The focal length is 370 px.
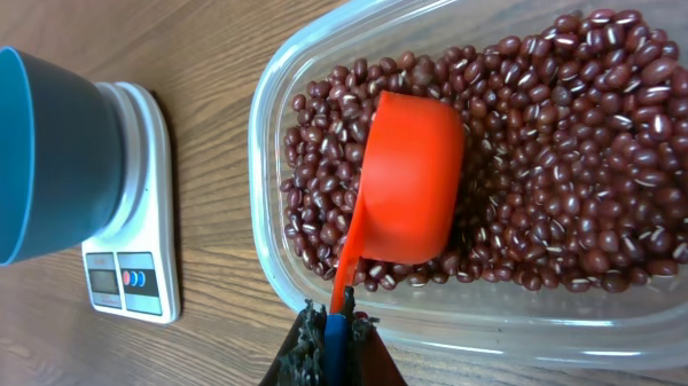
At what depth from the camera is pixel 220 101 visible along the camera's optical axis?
29.4 centimetres

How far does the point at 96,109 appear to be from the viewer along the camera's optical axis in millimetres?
280

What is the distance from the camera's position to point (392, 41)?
5.64 inches

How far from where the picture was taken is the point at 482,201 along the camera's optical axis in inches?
5.70

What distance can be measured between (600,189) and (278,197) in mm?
119

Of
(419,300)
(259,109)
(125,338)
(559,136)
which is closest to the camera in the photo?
(559,136)

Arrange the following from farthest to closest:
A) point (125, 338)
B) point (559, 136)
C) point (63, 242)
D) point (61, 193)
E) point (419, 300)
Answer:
point (125, 338) → point (63, 242) → point (61, 193) → point (419, 300) → point (559, 136)

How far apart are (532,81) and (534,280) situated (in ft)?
0.231

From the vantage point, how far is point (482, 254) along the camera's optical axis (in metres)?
0.144

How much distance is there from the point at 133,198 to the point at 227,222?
0.091 m

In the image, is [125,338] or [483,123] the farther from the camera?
[125,338]

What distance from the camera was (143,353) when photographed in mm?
356

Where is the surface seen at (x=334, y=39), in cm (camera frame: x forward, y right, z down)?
(14.0, -0.4, -5.8)

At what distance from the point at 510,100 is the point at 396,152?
0.189ft

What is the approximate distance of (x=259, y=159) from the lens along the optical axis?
0.514 feet

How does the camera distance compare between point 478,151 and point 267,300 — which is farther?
point 267,300

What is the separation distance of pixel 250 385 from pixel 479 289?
0.615 feet

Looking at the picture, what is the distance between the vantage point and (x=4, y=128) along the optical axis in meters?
0.337

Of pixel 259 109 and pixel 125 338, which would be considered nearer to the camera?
pixel 259 109

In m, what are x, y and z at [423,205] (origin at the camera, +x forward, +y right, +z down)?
(0.111, 0.024, 0.004)

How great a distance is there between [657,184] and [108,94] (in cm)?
35.6

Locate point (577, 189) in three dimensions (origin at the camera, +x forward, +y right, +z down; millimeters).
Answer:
(127, 80, -1)

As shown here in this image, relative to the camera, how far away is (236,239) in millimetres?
278
